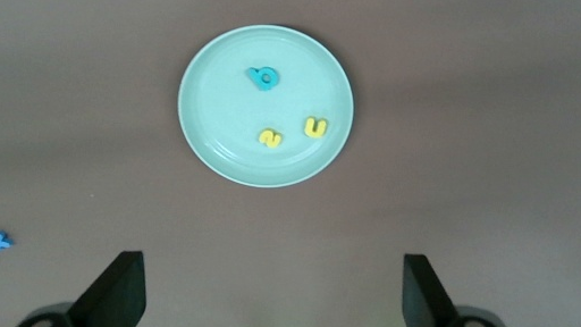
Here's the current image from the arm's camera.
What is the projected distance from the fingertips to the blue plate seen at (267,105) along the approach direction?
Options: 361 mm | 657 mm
361 mm
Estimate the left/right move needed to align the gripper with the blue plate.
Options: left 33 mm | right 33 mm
left 33 mm
